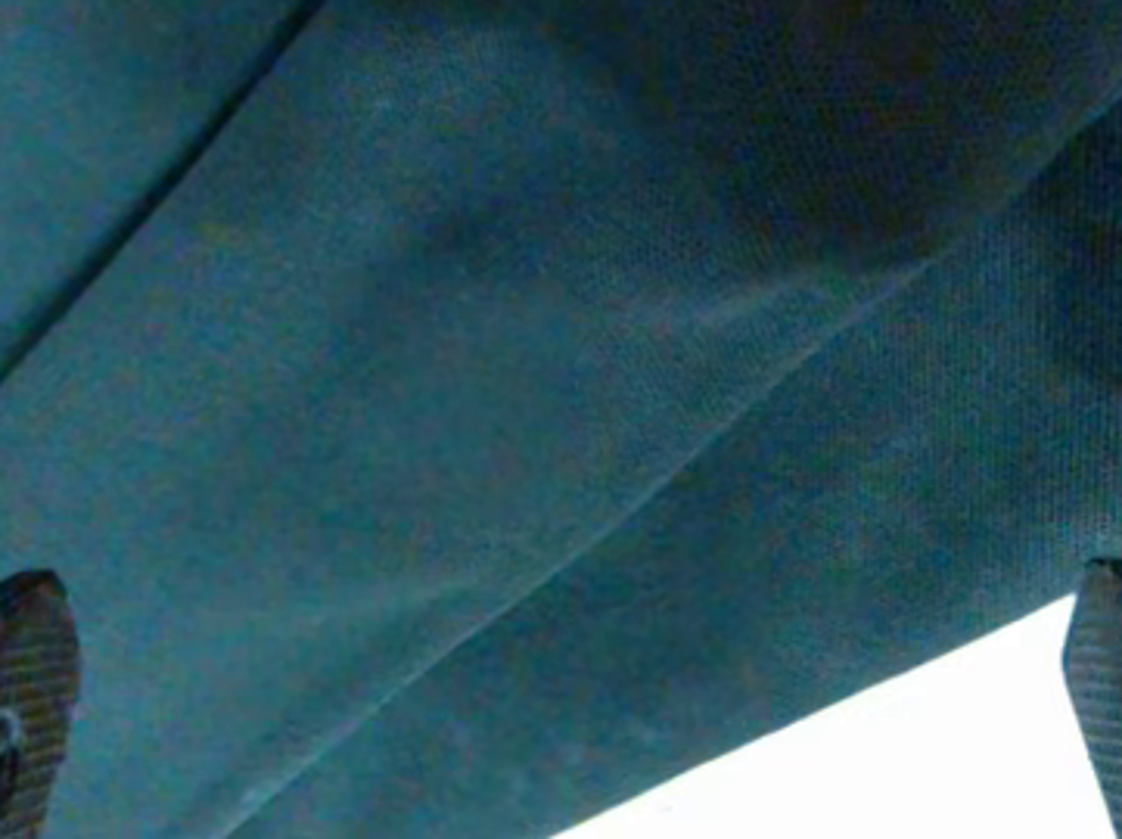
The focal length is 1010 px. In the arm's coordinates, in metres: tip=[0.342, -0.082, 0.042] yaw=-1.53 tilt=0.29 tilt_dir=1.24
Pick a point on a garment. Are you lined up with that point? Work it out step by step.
Garment: at (542, 206)
Spot straight below the gripper: (665, 409)
Gap right in the picture ≈ -0.019 m
Gap up in the picture ≈ 0.029 m
Picture right, in the arm's axes = (cos(yaw), sin(yaw)) = (cos(-1.53), sin(-1.53)) = (0.041, -0.999)
Picture up, in the arm's axes = (-sin(yaw), cos(yaw)) = (0.999, 0.041)
Move = gap right · picture right + gap up · picture up = -0.019 · (0.041, -0.999) + 0.029 · (0.999, 0.041) = (0.028, 0.020) m
New position = tip + move = (0.342, -0.082) + (0.028, 0.020) = (0.370, -0.062) m
Distance to move = √(0.028² + 0.020²) = 0.034 m
Lined up (within 0.02 m)? 0.034 ≥ 0.02, so no
